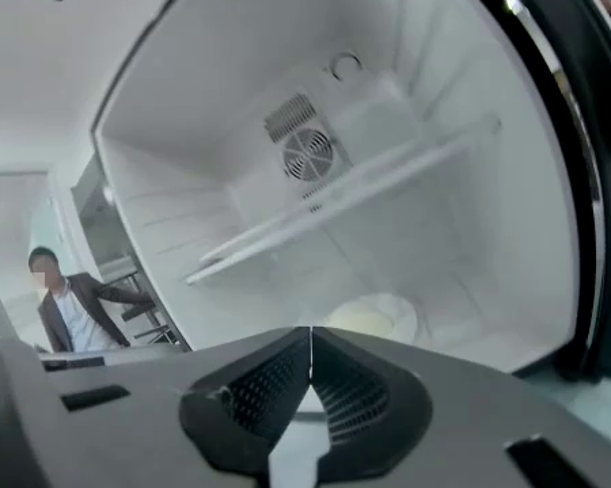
* **distance to pixel (417, 187) minus distance to pixel (304, 385):** 16.8 cm
* **distance to pixel (285, 204) minus distance to pixel (437, 133):** 14.0 cm
* **pixel (190, 283) distance to camera:** 24.6 cm
* **lens-to-pixel (359, 362) distance:** 7.1 cm
